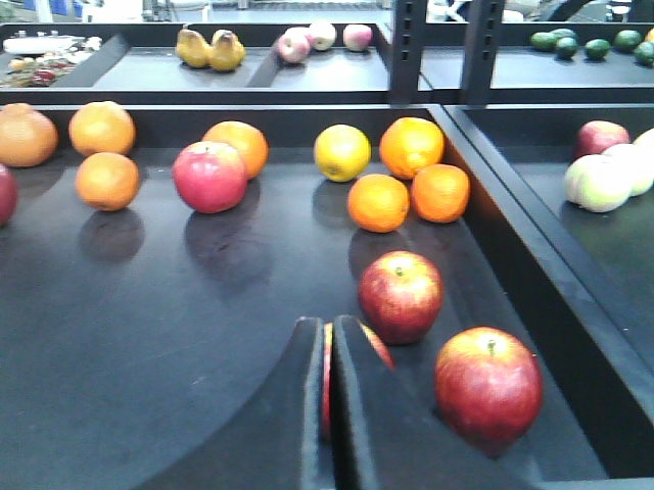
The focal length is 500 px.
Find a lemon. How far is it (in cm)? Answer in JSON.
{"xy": [341, 148], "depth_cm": 73.1}
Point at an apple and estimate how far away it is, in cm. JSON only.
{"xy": [486, 375], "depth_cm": 34.2}
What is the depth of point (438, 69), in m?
1.354
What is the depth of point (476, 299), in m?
0.530
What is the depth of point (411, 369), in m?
0.443
